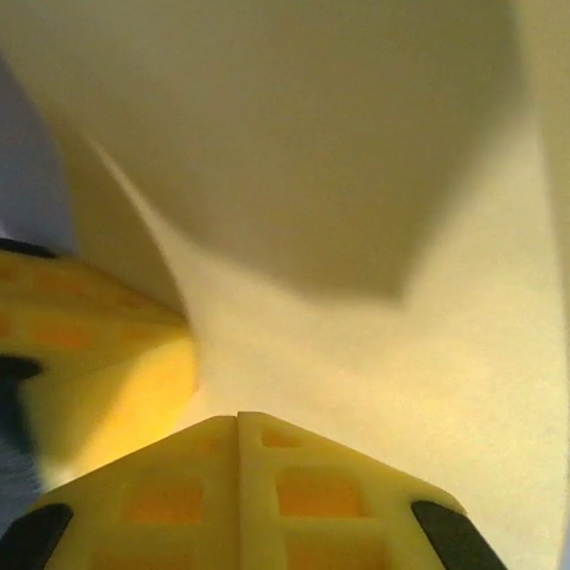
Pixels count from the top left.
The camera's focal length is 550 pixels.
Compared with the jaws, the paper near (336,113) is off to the right.
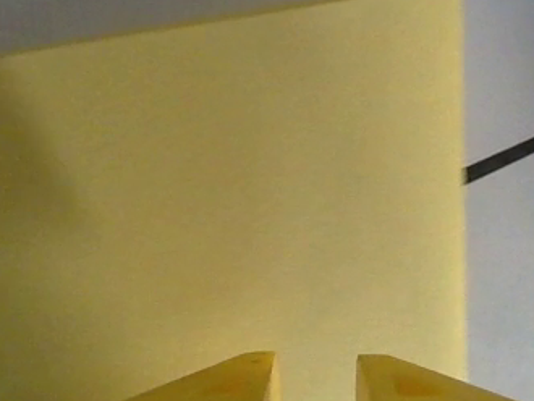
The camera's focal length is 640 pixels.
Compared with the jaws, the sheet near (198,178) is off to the left.
